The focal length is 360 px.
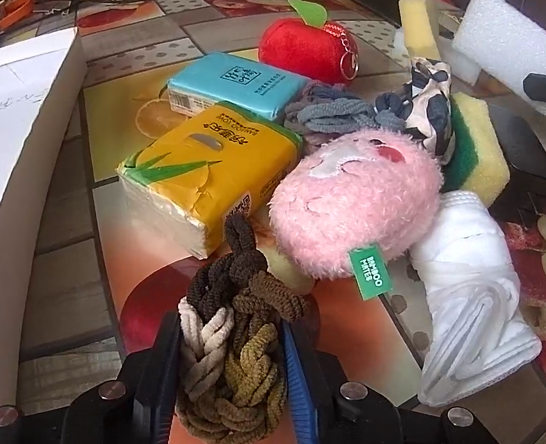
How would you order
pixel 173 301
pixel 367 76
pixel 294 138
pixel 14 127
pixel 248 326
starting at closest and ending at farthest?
pixel 248 326, pixel 173 301, pixel 294 138, pixel 14 127, pixel 367 76

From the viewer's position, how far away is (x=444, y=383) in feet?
0.33

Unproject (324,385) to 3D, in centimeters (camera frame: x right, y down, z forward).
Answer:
(1.3, 3.9, 8.2)

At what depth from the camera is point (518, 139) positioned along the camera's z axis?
0.17 meters

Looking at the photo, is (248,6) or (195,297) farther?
(248,6)

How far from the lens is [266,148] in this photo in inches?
6.28

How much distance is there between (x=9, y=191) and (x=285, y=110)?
13.2 centimetres

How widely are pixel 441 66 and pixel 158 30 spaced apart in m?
0.27

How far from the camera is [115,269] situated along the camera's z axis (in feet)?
0.47

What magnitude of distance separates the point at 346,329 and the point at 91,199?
13.5 cm

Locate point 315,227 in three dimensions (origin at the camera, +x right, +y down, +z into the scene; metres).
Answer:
(0.014, 0.002, 0.121)

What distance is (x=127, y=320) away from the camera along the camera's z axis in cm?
12.9

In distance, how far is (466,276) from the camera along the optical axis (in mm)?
123

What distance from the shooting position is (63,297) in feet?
0.43

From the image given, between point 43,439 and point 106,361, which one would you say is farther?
point 106,361

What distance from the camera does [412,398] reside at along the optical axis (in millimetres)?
118

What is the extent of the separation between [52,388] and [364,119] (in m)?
0.17

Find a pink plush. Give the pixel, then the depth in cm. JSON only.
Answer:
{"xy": [352, 205], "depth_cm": 11.8}
